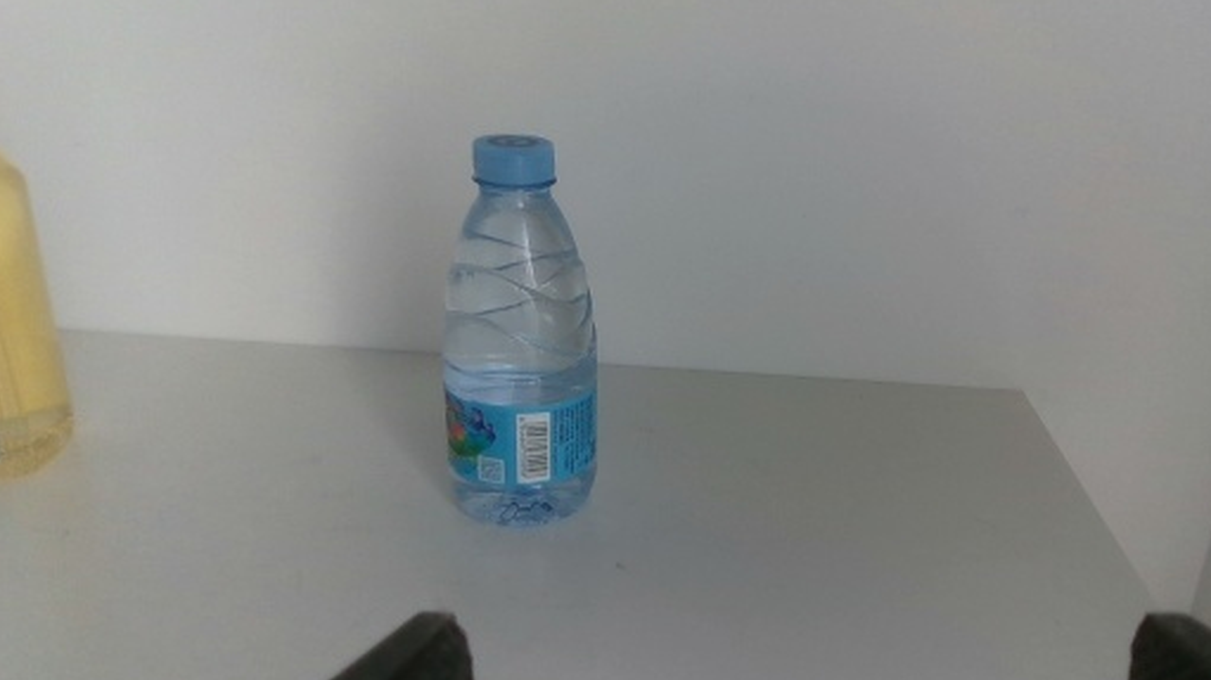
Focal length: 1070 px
Not the length, the width: how wide is the bottle at (520, 330)? Measure in millimetres.
64 millimeters.
What's the distance to the bottle at (520, 330) from the camera position? Measure in millimetres.
459 millimeters.
I'd like the real length of the bottle at (520, 330), please. Measure in millimetres.
171 millimeters.
